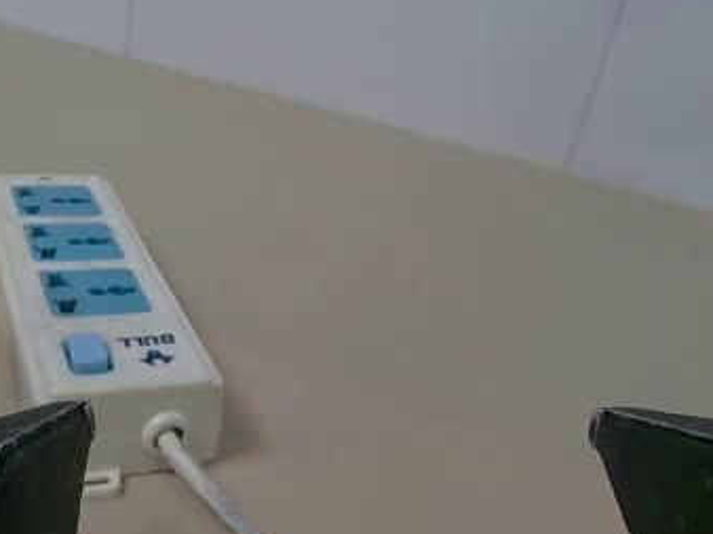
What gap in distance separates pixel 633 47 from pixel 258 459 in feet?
1.52

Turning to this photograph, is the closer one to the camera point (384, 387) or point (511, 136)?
point (384, 387)

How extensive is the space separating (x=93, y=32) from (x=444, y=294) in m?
0.46

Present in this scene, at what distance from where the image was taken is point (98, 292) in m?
0.29

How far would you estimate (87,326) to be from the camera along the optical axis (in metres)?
0.27

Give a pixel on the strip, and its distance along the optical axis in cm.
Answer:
[93,315], 27.8 cm

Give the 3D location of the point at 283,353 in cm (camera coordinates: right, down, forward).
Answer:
(-3.2, 3.8, 35.9)

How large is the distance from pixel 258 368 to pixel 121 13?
0.50 meters

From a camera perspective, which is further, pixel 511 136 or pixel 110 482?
pixel 511 136

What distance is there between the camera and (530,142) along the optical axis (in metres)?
0.66

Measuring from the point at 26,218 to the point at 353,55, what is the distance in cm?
39.9

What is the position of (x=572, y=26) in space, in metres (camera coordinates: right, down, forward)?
(0.154, -0.172, 0.632)

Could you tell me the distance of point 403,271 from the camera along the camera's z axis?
1.546 feet

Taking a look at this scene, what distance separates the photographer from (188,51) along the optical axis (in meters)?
0.73

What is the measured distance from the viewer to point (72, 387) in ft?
0.78

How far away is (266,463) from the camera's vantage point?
0.29 m

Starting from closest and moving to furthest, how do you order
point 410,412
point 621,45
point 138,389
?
1. point 138,389
2. point 410,412
3. point 621,45

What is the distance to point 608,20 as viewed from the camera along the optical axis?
0.62m
